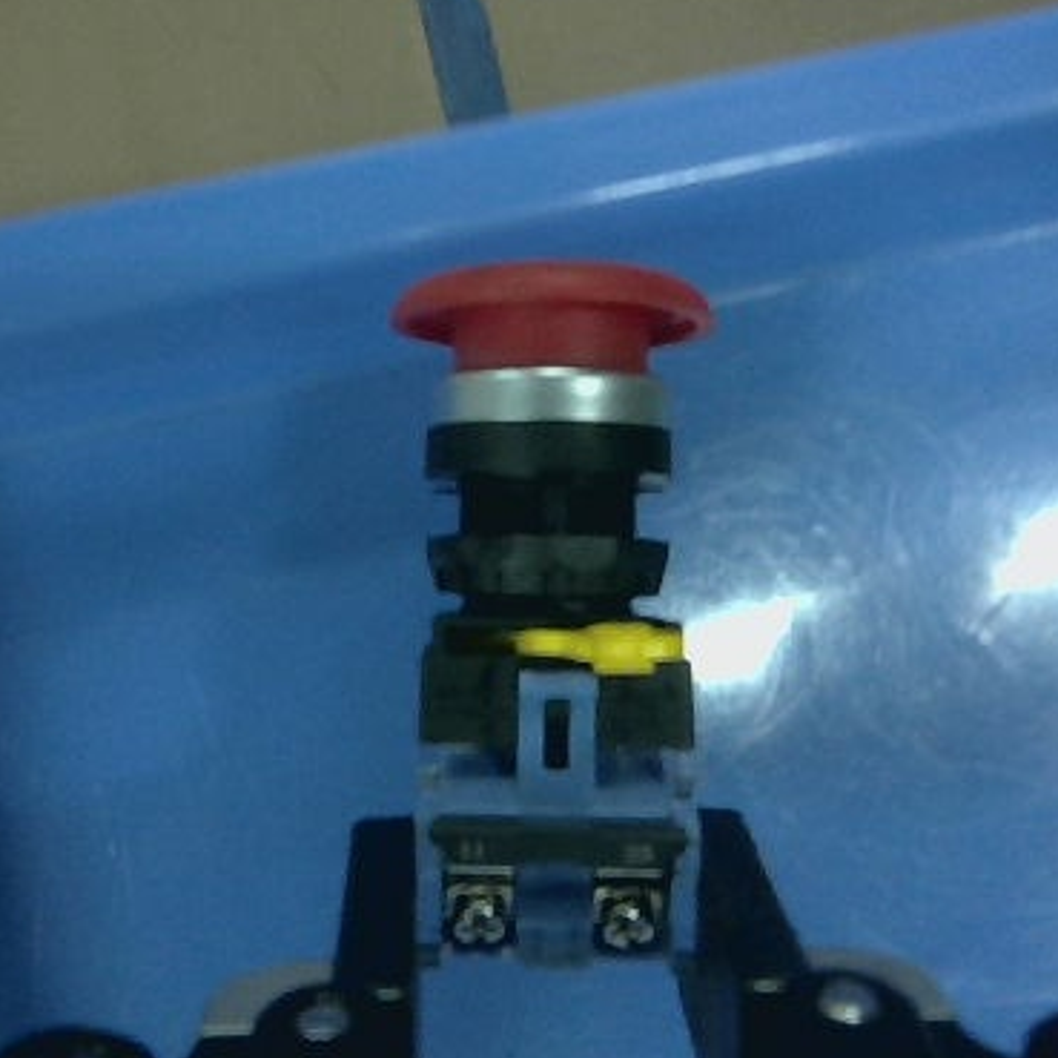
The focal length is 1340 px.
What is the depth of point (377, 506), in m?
0.202
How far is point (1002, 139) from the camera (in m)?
0.179
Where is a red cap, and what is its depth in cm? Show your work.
Pixel: (600, 316)
Edge pixels: (394, 316), (712, 316)
Size in pixels = 712 - 394 = 318 px
Real size ≈ 3.7 cm
Distance = focal length · real size / size in pixels = 1340 · 3.7 / 318 = 15.6 cm
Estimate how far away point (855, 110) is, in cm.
17.4
